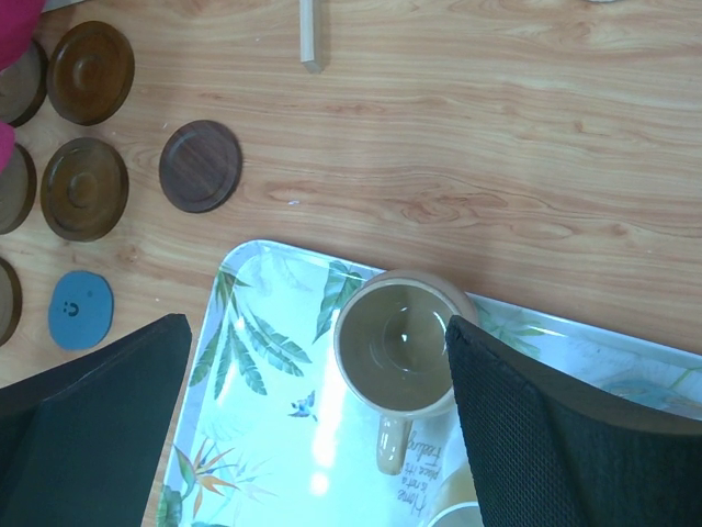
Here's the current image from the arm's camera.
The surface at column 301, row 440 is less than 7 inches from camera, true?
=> No.
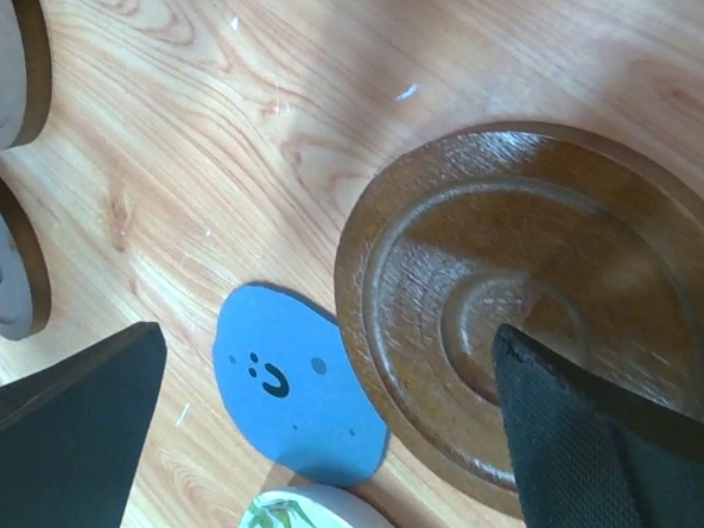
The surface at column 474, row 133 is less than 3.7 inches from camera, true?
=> No.
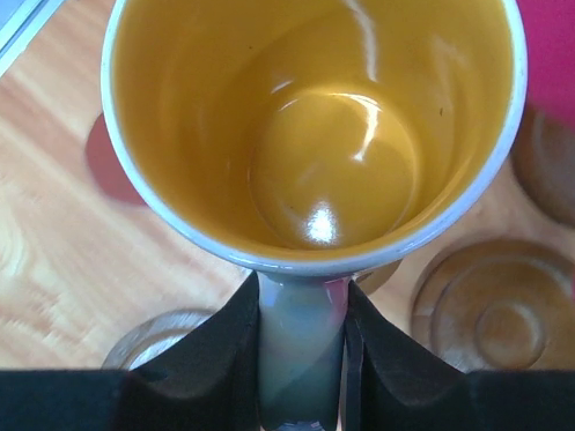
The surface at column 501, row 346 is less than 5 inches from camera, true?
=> No.
